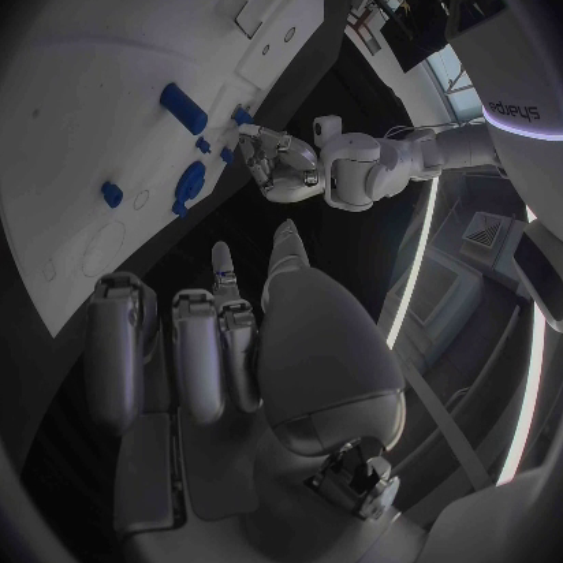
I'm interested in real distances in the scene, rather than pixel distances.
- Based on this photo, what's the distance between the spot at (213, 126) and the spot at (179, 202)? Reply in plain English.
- The spot at (213, 126) and the spot at (179, 202) sit about 11.2 centimetres from each other.
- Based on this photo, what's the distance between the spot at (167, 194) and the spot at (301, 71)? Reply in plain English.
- The spot at (167, 194) and the spot at (301, 71) sit about 40.1 centimetres from each other.
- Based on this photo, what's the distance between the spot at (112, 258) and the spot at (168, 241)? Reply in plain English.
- The spot at (112, 258) and the spot at (168, 241) sit about 19.1 centimetres from each other.
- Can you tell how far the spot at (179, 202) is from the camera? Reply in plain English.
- In this image, the depth of the spot at (179, 202) is roughly 25.5 centimetres.
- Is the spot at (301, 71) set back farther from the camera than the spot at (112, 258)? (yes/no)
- yes
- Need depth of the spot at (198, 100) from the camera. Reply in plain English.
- Relative to the camera, the spot at (198, 100) sits at a depth of 14.6 centimetres.
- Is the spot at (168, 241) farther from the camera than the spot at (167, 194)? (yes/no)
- yes
